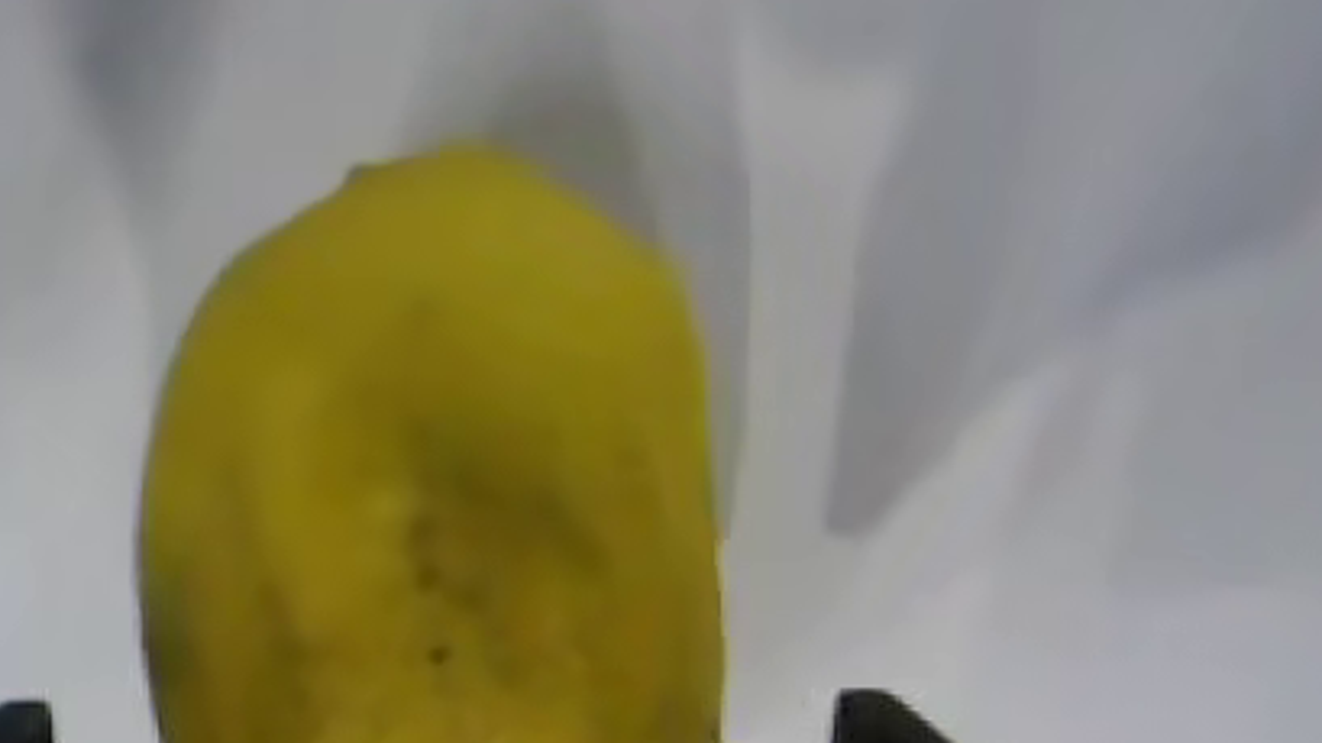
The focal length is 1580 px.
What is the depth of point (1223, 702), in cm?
15.1
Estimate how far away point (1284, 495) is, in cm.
14.3
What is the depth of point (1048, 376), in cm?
14.3
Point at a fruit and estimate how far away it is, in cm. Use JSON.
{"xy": [428, 589], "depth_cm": 10.9}
